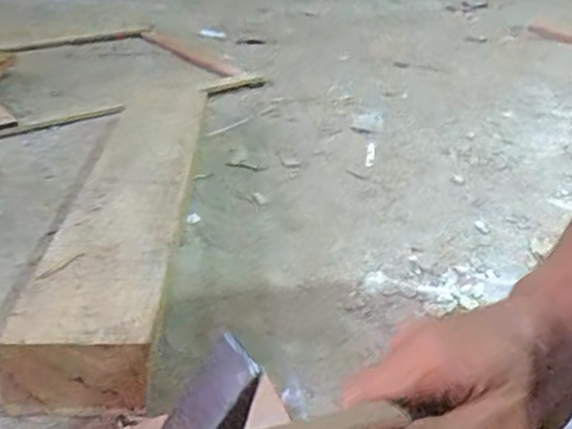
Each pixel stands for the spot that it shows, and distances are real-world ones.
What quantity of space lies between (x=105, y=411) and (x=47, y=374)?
0.055m

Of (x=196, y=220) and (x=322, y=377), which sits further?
(x=196, y=220)

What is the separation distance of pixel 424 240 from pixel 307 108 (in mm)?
487

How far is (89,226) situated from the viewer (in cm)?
60.6

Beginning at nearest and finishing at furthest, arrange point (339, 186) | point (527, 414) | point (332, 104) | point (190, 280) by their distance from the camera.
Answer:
point (527, 414) < point (190, 280) < point (339, 186) < point (332, 104)

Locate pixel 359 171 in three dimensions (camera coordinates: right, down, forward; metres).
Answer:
(0.118, -0.069, 0.949)

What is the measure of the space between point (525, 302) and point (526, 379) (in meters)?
0.053

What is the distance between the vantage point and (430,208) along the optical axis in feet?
2.815

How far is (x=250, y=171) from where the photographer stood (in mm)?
921

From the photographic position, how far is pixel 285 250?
28.84 inches

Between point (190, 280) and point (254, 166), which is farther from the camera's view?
point (254, 166)

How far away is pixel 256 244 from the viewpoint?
73.4cm

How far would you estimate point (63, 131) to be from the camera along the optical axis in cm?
102.8

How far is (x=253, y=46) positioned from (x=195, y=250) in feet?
3.636

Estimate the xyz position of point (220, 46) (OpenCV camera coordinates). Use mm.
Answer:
(-175, -453, 1592)

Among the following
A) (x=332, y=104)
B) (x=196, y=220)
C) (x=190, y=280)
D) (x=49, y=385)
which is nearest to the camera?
(x=49, y=385)

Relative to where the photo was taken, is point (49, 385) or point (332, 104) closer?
point (49, 385)

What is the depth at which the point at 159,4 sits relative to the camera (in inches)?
102.76

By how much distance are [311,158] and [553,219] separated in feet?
1.262

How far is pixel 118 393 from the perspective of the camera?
19.16 inches

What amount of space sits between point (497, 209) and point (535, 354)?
63.0 cm

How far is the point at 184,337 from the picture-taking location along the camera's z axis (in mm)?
590

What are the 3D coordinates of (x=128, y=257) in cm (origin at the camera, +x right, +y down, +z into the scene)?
(-14.7, 3.9, 56.7)
